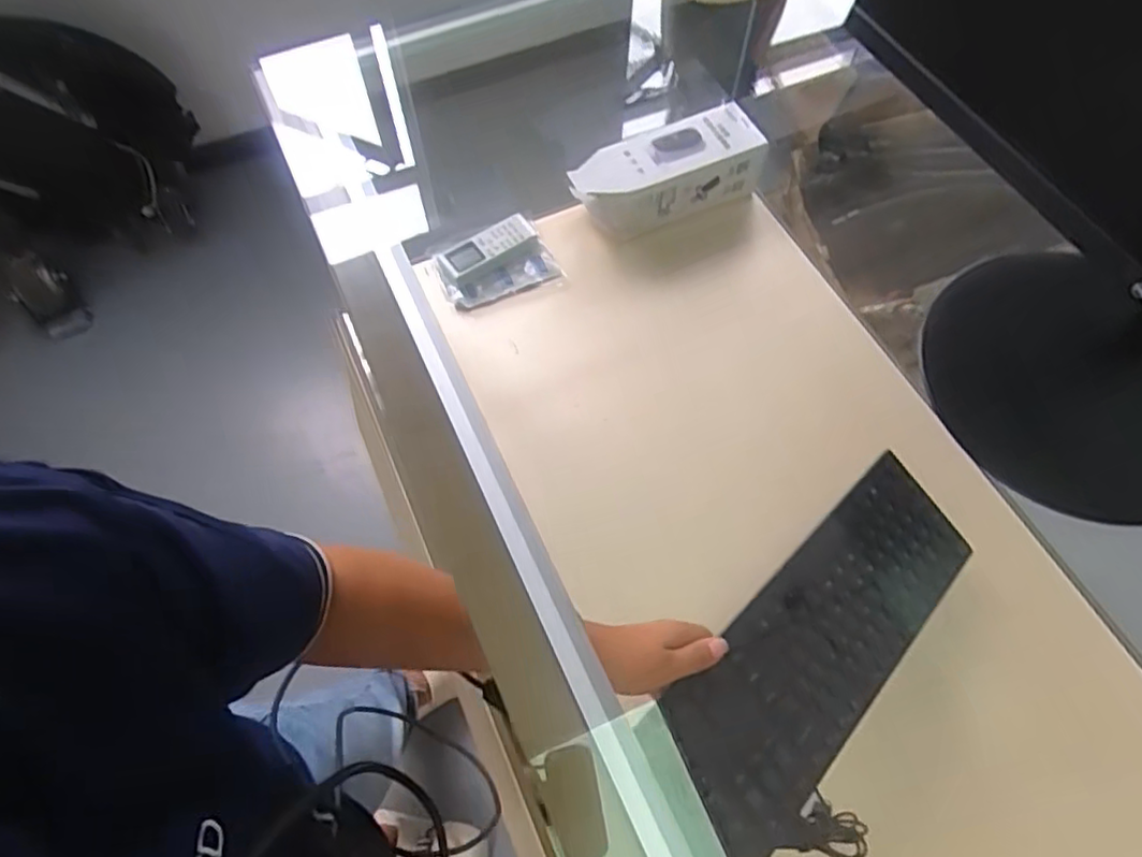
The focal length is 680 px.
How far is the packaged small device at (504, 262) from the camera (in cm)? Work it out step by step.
Endpoints: (442, 290), (542, 243)
Actual size ≈ 13.6 cm
Apparent size = √((542 − 442)² + (290 − 243)²) = 110 px
Depth = focal length × actual size / apparent size = 680 × 13.6 / 110 = 84.1 cm
